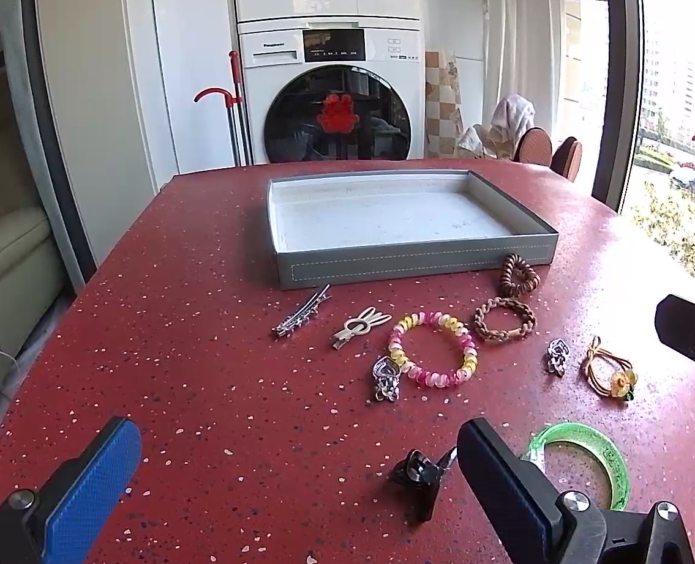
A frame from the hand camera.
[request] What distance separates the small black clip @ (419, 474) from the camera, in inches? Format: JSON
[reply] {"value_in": 6.5}
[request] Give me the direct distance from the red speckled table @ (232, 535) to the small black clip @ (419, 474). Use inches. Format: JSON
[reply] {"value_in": 3.8}
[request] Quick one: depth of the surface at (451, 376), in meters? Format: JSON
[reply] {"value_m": 0.231}
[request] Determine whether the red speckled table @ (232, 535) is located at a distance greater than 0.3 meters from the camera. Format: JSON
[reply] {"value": false}
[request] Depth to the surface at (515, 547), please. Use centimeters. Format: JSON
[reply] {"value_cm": 6.7}
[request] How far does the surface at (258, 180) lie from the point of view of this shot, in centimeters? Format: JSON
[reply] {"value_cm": 58.1}
